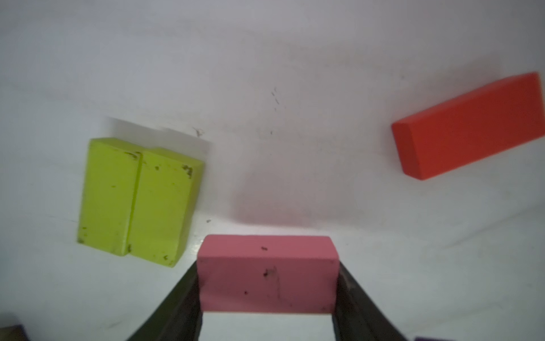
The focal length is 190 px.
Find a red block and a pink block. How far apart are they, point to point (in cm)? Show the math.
Red block: at (491, 120), depth ≈ 9.1 cm
Pink block: at (260, 274), depth ≈ 7.9 cm
Difference across the image ≈ 12.7 cm
Depth difference = 9.1 - 7.9 = 1.2 cm
Total distance = sqrt(difference across the image^2 + depth difference^2) = sqrt(12.7^2 + 1.2^2) = 12.8 cm
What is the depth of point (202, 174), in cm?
11.8
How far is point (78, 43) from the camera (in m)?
0.110
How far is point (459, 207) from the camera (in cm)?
11.4
